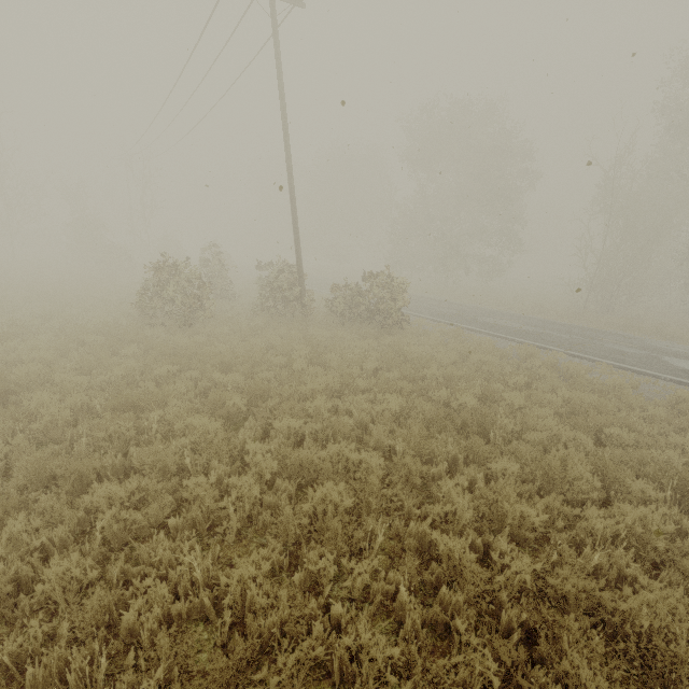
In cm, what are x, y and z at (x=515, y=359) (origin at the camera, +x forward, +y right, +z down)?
(1194, 591, 50)

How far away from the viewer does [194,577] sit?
367cm

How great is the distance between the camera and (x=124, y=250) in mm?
28969

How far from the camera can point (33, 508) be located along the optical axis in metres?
4.61

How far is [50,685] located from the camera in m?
2.86

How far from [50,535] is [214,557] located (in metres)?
1.99

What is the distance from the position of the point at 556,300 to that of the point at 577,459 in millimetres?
28560

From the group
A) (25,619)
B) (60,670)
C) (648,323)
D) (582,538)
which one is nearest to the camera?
(60,670)

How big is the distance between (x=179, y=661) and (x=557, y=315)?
24.7 metres

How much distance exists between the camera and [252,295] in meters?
21.4

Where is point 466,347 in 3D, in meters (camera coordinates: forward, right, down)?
(11.85, 4.20, 0.09)

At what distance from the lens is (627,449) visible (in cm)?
639

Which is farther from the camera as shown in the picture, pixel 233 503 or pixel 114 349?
pixel 114 349

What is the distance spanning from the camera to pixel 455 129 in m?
28.5

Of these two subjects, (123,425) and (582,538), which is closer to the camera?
(582,538)

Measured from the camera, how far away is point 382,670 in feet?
9.51

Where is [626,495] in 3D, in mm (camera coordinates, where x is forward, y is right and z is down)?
(5266, 4303, 2312)

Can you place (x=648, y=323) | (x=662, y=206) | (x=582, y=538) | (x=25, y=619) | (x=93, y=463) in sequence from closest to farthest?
(x=25, y=619) < (x=582, y=538) < (x=93, y=463) < (x=648, y=323) < (x=662, y=206)

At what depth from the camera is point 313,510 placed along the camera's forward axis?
4.99 metres

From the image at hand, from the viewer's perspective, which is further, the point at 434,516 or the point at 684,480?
the point at 684,480

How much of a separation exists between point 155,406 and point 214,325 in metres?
6.72
